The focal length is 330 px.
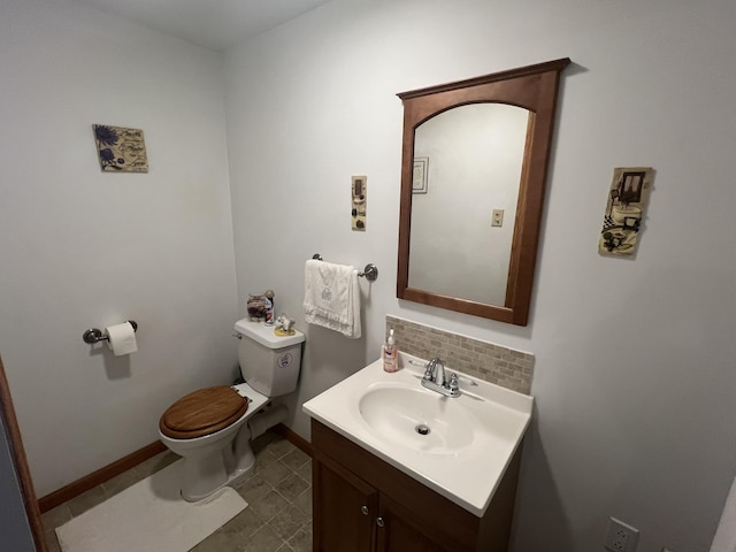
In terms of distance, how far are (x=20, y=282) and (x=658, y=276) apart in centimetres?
239

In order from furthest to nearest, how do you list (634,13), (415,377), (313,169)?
(313,169) > (415,377) > (634,13)

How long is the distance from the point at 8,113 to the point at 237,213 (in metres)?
1.02

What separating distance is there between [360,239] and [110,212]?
1283 millimetres

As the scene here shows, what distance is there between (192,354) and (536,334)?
1.98 meters

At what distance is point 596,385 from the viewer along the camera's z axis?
102cm

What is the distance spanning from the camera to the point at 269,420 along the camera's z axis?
6.76 feet

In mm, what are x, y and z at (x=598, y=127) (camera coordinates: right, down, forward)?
(642, -415, 914)

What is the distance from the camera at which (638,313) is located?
3.03 ft

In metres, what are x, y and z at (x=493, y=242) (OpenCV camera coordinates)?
(0.44, -0.12, 1.15)

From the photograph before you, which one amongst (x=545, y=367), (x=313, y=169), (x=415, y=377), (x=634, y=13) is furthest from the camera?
(x=313, y=169)

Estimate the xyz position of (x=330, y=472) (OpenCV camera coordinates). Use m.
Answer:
(-0.13, 0.71, 1.18)

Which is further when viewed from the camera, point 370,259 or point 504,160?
point 370,259

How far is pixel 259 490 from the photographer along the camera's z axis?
1.79 meters

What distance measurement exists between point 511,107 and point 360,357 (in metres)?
1.21

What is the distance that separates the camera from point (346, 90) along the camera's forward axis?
142 cm

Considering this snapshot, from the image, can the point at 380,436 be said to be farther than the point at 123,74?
No

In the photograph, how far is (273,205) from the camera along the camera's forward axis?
186 centimetres

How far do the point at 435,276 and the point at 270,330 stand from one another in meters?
1.06

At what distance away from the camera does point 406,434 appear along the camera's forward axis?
3.97 feet

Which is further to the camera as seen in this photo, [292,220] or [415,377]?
[292,220]

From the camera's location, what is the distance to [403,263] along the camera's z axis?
1.36 m

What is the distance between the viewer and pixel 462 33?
109 cm
